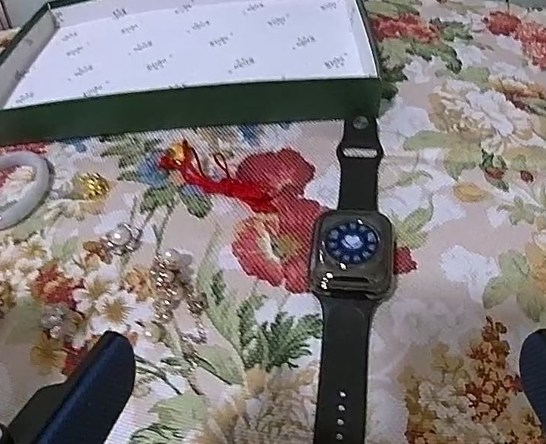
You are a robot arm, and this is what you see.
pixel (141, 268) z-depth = 243 mm
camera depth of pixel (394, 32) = 385 mm
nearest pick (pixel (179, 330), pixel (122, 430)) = Pixel (122, 430)
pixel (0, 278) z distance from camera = 245 mm
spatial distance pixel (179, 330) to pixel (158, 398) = 35 mm
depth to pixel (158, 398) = 197 mm
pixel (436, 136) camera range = 291 mm
